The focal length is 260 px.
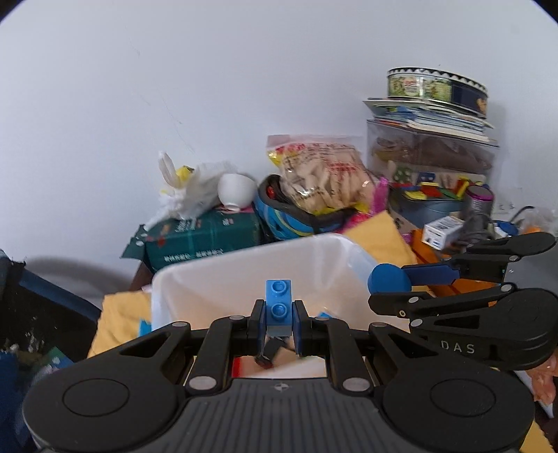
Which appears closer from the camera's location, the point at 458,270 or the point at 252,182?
the point at 458,270

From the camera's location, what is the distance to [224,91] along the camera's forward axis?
54.5cm

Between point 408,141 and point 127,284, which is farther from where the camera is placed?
point 127,284

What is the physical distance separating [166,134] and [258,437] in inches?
26.77

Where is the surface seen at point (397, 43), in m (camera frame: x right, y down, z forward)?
(0.352, -0.602, 0.522)

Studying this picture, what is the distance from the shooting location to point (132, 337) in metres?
0.339

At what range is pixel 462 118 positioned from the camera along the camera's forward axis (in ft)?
1.218

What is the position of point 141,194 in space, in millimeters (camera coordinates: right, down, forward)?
(-374, -146, 632)

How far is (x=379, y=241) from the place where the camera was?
1.559 feet

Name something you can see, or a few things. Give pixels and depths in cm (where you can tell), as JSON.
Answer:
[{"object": "snack bag", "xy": [324, 178], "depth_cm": 54.0}, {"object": "green box", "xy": [206, 237], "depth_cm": 52.8}, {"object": "white bin", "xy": [216, 275], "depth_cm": 32.3}, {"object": "blue brick", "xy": [278, 307], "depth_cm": 13.9}, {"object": "blue disc", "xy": [389, 279]}]

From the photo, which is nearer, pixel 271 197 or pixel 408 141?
pixel 408 141

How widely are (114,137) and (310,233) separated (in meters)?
0.562

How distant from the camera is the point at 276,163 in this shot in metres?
0.646

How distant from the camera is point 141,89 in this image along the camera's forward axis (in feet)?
1.612

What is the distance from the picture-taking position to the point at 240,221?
560 millimetres

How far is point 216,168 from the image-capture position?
556mm

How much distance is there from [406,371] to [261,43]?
2.290 ft

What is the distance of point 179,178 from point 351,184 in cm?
36.4
